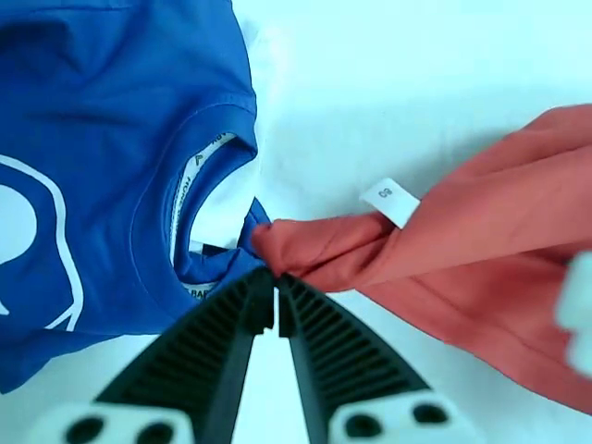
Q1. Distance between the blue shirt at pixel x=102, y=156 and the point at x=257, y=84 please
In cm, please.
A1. They're about 8.0cm apart.

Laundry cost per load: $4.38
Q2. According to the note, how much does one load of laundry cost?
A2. One load of laundry costs $4.38.

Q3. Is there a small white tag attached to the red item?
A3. Yes, a small white tag is attached to the red item.

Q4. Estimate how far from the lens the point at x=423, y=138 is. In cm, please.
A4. Roughly 21.7cm.

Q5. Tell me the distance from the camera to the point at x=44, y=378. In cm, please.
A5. I'd say 22.7cm.

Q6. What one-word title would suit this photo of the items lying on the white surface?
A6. Clothes

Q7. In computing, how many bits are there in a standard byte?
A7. A standard byte contains eight bits.

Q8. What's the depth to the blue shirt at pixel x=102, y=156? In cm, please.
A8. The camera is 19.1cm from the blue shirt at pixel x=102, y=156.

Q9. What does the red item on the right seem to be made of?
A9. It seems to be made of soft fabric.

